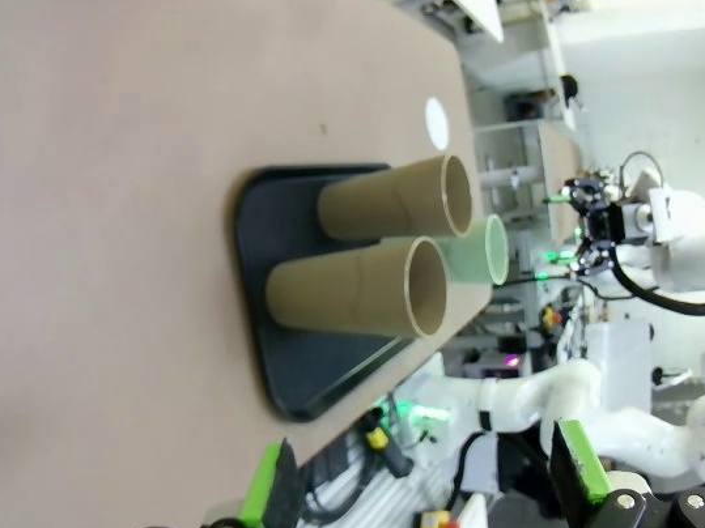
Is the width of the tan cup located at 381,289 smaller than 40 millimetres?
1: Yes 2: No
2
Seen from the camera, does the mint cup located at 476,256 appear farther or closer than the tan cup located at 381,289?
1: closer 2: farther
2
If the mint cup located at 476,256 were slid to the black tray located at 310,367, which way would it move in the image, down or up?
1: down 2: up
1
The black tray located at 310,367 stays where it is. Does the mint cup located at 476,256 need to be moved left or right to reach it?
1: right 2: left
2
